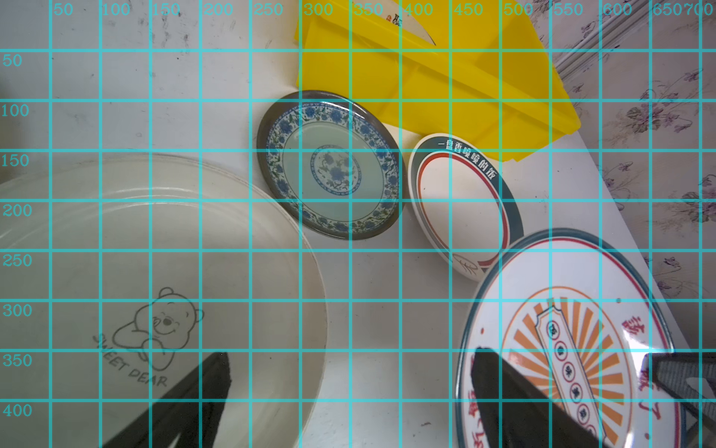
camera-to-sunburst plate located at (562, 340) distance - 0.163 m
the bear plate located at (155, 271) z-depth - 0.160 m
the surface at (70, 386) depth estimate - 0.129 m
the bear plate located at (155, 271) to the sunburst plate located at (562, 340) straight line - 0.267 m
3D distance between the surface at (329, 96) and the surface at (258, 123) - 0.076 m
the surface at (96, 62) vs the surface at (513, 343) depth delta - 0.043 m
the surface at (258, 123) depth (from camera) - 0.234 m
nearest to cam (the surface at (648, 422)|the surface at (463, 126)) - the surface at (648, 422)
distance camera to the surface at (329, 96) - 0.257 m
